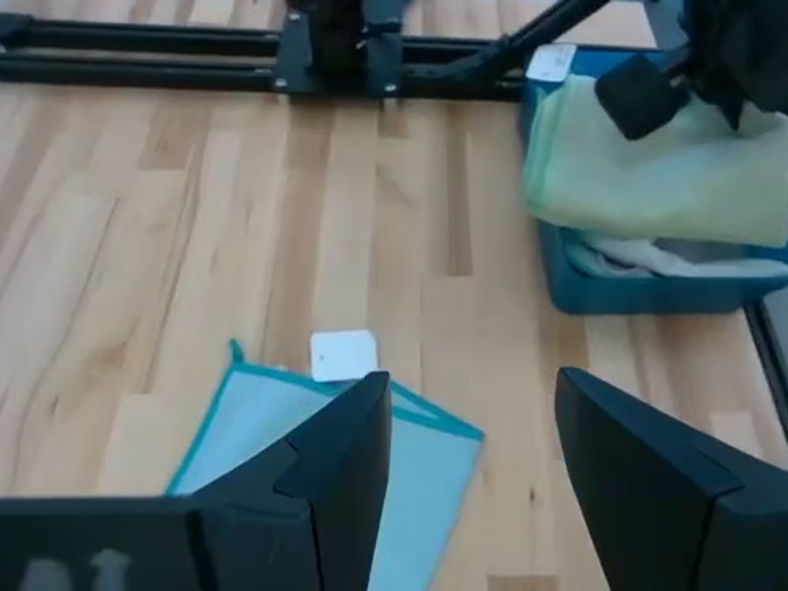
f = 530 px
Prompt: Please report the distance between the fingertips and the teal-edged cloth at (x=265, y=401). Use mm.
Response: Around 309 millimetres, I'd say.

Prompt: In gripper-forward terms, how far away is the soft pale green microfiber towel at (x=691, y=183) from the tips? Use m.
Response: Still 0.286 metres.

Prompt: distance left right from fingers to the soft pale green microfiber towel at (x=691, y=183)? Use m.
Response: Looks like 0.180 metres right.

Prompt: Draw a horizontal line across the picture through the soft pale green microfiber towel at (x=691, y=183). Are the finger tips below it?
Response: Yes.

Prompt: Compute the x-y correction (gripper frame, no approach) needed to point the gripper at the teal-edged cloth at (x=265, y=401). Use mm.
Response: You'd move 126 millimetres left and 146 millimetres down.

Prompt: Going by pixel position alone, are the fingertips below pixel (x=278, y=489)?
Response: No.

